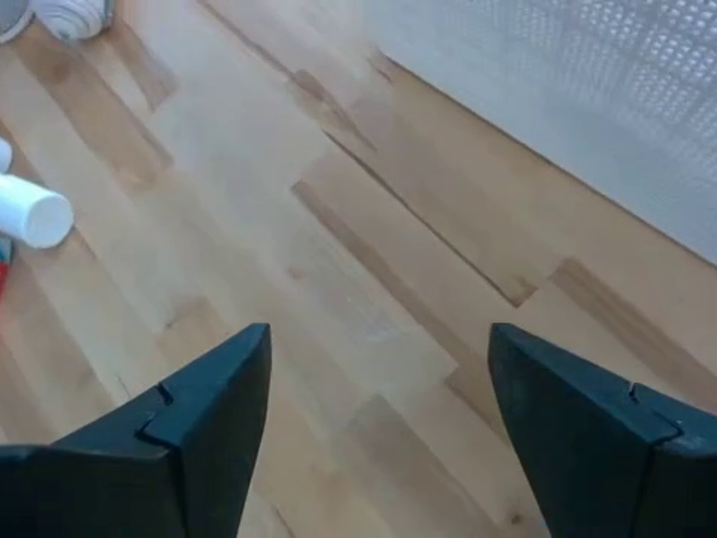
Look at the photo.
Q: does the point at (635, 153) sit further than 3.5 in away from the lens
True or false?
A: True
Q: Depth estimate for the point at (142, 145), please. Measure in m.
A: 0.359 m
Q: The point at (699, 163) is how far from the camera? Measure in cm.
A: 19.1 cm
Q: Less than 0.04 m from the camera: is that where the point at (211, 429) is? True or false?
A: False
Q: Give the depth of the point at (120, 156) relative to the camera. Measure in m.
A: 0.361 m
